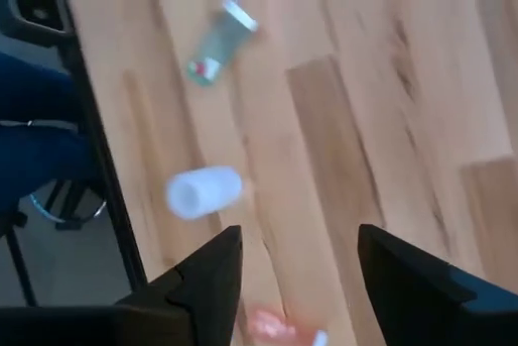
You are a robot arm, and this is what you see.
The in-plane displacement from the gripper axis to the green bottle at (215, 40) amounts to 0.057 meters left and 0.069 meters up.
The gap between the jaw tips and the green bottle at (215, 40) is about 0.199 meters.
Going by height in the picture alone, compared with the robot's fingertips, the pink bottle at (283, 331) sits lower.
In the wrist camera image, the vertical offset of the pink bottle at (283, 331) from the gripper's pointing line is 0.161 meters down.
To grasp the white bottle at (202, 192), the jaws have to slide left.
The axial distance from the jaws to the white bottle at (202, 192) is 0.101 meters.
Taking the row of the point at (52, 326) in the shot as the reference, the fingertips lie above it.
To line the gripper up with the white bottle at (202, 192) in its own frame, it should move 0.058 meters left and 0.025 meters down.
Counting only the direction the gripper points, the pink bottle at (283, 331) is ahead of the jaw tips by 0.119 meters.
